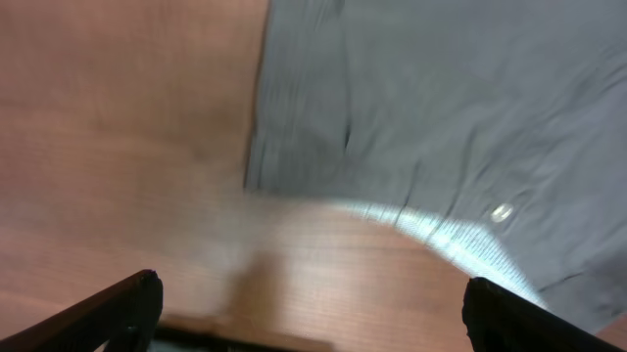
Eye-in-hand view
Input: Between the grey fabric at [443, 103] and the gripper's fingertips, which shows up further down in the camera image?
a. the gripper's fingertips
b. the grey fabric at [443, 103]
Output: a
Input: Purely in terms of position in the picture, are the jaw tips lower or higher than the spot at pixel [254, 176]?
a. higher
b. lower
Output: b
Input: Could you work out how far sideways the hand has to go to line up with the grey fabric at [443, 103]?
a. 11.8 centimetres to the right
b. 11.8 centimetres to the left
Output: a
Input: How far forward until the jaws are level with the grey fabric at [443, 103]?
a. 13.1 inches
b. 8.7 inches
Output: b
